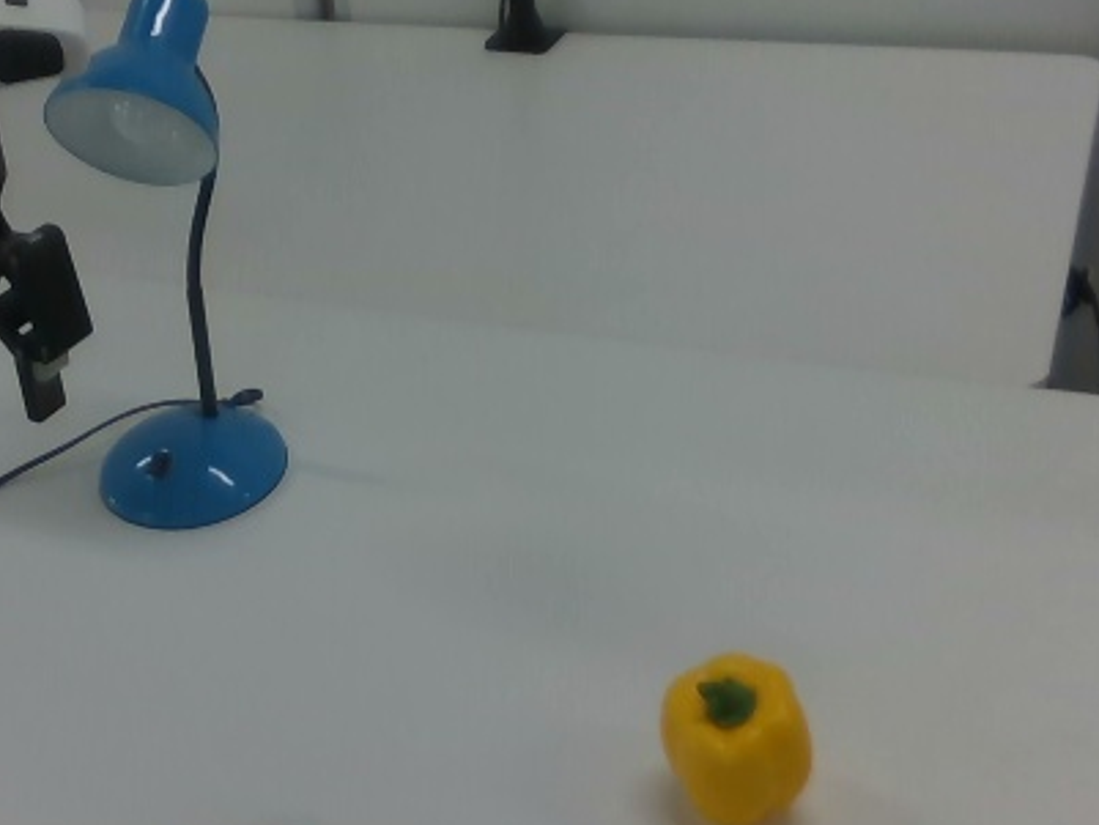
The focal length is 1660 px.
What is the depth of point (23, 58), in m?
0.727
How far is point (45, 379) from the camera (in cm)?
80.1
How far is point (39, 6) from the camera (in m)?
0.733
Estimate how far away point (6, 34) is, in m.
0.719
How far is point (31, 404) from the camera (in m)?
0.809
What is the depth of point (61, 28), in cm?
72.5
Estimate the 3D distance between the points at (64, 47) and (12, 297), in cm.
12.8
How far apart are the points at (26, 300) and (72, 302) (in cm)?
2.4
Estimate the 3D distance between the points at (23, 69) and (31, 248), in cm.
8.0
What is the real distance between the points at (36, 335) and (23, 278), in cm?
3.1
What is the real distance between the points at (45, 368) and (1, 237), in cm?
6.9
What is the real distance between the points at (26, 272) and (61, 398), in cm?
8.3
